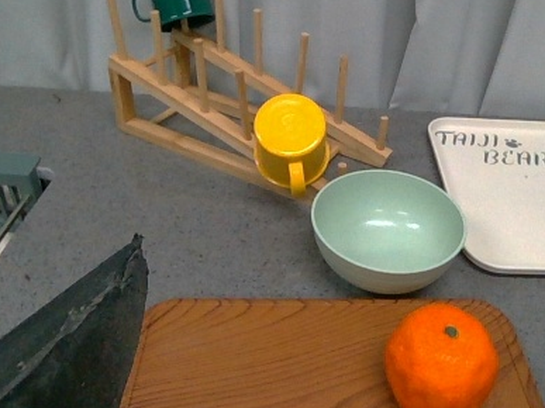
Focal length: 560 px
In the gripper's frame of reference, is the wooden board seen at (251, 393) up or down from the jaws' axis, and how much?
27.3cm down.
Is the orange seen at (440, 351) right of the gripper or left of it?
Right.
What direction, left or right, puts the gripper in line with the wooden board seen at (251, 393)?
Left.
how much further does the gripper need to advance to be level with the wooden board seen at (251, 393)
Around 18.3cm.
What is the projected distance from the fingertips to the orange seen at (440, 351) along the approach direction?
Around 16.8cm.
